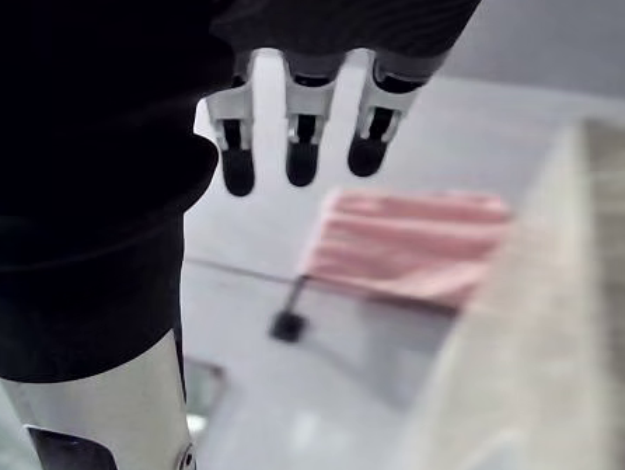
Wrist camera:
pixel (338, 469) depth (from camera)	59.0 centimeters
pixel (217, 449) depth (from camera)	62.3 centimeters
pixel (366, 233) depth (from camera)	81.7 centimeters
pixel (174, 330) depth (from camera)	7.9 centimeters
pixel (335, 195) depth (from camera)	97.3 centimeters
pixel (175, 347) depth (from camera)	7.9 centimeters
